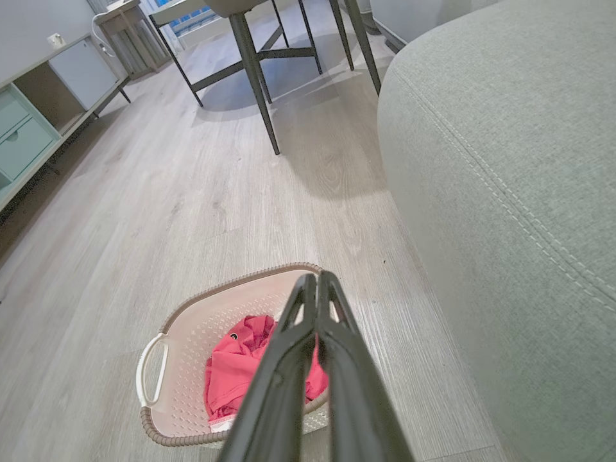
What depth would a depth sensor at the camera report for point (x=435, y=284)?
40.8 cm
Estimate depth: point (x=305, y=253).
72.7 cm
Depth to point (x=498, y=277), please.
24.6 cm
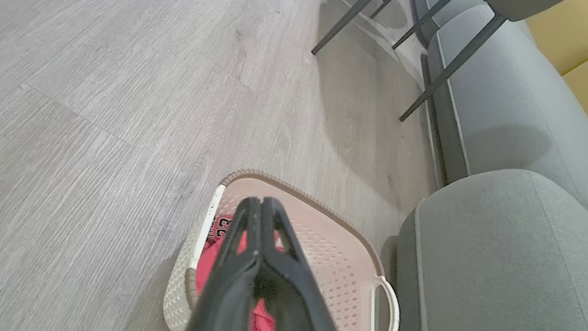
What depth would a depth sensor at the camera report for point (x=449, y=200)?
71.5 cm
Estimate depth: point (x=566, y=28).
187.5 cm
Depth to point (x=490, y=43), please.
133.3 cm
